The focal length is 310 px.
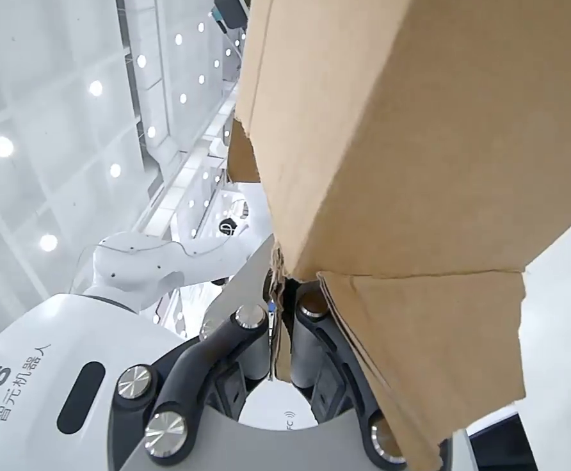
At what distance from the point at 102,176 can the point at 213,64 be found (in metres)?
3.120

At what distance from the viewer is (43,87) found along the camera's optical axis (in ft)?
9.331

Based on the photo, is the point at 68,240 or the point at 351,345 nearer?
the point at 351,345

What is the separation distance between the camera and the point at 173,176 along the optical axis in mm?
5210

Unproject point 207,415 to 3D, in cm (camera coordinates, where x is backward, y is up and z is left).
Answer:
(-6.4, -3.8, 1.7)

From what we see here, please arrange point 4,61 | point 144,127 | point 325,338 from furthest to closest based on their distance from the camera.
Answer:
point 144,127 → point 4,61 → point 325,338

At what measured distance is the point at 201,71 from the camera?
205.75 inches

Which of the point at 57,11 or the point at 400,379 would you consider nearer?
the point at 400,379

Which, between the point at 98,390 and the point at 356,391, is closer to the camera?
the point at 356,391

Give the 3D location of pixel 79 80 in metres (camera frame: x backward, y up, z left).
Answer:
(-3.212, 1.664, 2.268)

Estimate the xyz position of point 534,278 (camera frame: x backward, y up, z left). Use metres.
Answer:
(-0.306, -0.047, -0.255)

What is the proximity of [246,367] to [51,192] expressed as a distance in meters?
3.916

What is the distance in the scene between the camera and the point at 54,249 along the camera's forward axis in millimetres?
3248

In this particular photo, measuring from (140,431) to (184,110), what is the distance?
5.906 metres

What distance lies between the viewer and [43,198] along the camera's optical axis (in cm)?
302.6

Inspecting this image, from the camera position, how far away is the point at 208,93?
5.583 meters

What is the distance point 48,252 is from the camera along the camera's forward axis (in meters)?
3.171

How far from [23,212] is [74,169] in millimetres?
732

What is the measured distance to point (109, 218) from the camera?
12.956 ft

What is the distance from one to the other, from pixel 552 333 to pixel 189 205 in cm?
517.3

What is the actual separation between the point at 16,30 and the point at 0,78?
46.6 centimetres

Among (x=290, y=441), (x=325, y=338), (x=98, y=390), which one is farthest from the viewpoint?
(x=98, y=390)

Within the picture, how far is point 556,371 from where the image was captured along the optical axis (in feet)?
0.860
